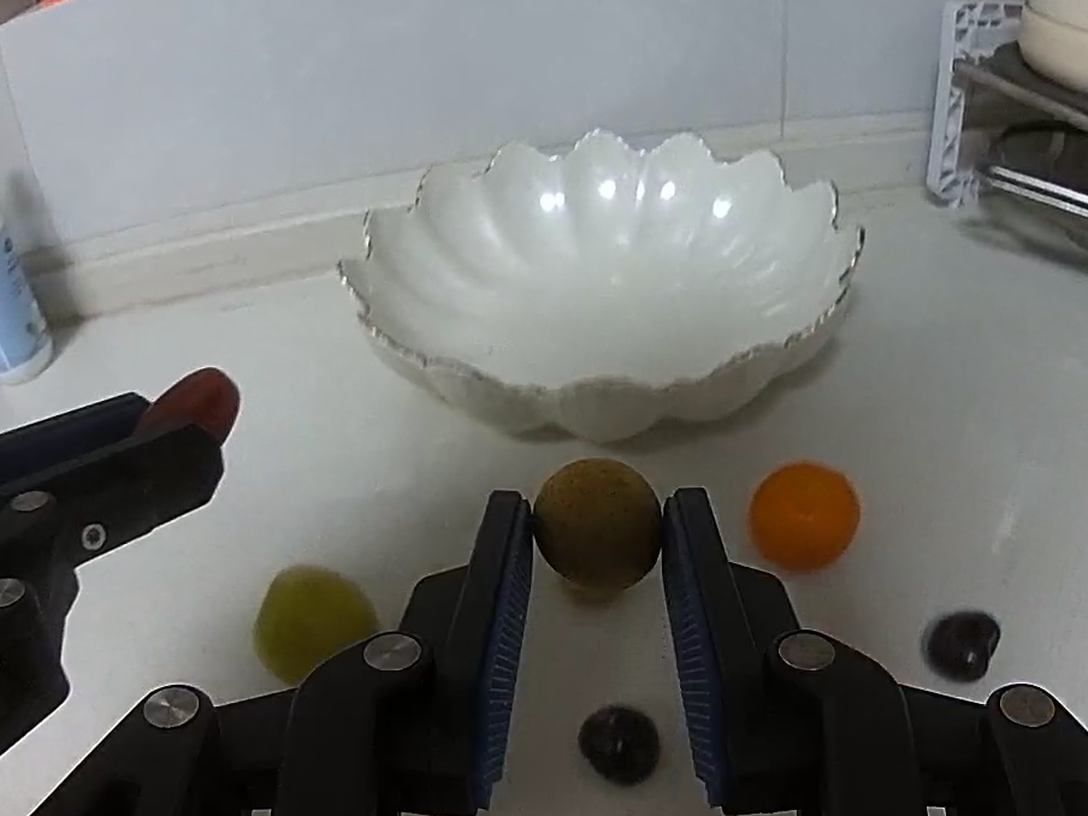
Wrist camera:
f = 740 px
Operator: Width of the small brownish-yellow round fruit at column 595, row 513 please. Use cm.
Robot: 2.1
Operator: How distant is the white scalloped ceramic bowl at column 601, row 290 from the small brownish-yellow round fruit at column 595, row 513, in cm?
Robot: 35.4
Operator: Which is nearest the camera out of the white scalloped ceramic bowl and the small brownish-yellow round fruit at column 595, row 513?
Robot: small brownish-yellow round fruit
